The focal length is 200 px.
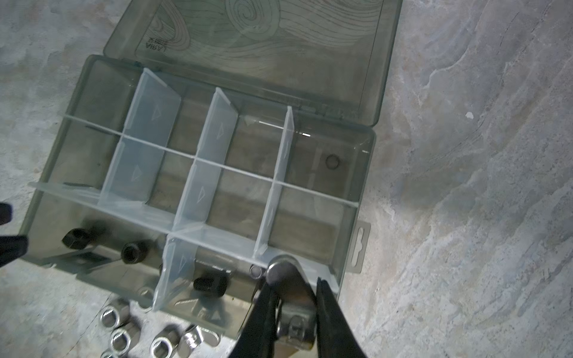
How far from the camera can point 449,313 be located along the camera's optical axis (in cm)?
20.4

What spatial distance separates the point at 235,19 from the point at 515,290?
42.1 cm

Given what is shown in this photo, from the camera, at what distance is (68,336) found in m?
0.223

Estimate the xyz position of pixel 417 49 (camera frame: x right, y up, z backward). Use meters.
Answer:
(0.145, 0.140, -0.238)

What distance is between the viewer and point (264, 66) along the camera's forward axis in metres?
0.244

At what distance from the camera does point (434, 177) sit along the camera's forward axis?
0.721 feet

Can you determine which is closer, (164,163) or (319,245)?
(319,245)

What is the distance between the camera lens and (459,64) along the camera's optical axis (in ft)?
0.765

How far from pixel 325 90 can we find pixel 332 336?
0.226 metres

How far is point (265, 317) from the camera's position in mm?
69

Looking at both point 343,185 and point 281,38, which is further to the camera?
point 281,38

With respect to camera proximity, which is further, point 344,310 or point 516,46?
point 516,46

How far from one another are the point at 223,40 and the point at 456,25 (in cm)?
28.0

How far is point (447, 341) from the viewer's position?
201 millimetres

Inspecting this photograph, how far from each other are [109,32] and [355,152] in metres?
0.347

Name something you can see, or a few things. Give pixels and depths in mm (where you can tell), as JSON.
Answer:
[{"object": "silver fastener", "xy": [281, 272], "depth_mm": 83}, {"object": "black screw", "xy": [209, 282], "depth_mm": 206}, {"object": "smoky-grey organiser case", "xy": [357, 173]}, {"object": "clear divider", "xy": [173, 272]}]

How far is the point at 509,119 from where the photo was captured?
0.731 ft

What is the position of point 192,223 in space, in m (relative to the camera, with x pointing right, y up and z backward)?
(-0.099, -0.043, -0.196)
